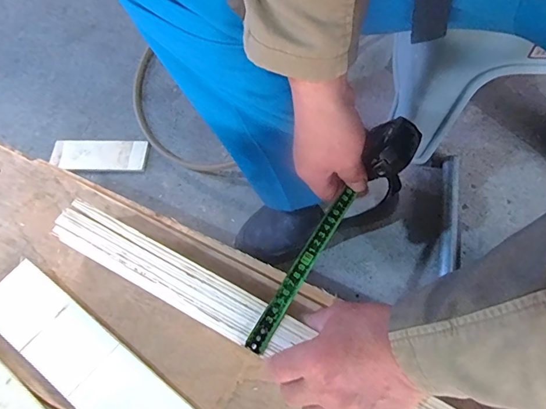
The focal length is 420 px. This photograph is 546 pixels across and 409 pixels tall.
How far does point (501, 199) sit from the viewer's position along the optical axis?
2.187ft

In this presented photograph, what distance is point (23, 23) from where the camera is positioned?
3.203 ft

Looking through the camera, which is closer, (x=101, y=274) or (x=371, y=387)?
(x=371, y=387)

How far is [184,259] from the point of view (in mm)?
429

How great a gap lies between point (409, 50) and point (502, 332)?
18.46 inches

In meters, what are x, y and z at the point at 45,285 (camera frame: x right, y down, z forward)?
(-0.261, 0.093, 0.491)

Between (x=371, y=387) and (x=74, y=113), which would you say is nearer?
(x=371, y=387)

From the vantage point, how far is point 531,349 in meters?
0.237

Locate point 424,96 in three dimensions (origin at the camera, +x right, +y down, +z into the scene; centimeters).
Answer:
(21.3, -15.2, 57.3)

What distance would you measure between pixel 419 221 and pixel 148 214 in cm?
41.6

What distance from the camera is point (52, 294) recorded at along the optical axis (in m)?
0.486

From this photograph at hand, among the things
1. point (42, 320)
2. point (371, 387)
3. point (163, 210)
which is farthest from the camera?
point (163, 210)

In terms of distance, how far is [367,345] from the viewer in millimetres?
324

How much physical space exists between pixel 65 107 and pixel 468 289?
838 mm

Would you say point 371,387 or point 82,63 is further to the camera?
point 82,63

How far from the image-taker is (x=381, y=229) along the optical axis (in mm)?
673

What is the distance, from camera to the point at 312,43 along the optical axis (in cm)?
32.6

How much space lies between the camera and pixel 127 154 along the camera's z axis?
783mm

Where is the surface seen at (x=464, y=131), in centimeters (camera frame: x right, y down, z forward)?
(34.2, -13.0, 72.4)

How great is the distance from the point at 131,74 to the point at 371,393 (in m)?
0.773

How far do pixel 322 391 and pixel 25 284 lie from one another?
0.367 m

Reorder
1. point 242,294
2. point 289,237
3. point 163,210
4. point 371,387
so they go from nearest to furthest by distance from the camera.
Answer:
point 371,387
point 242,294
point 289,237
point 163,210

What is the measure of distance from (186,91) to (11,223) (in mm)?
281
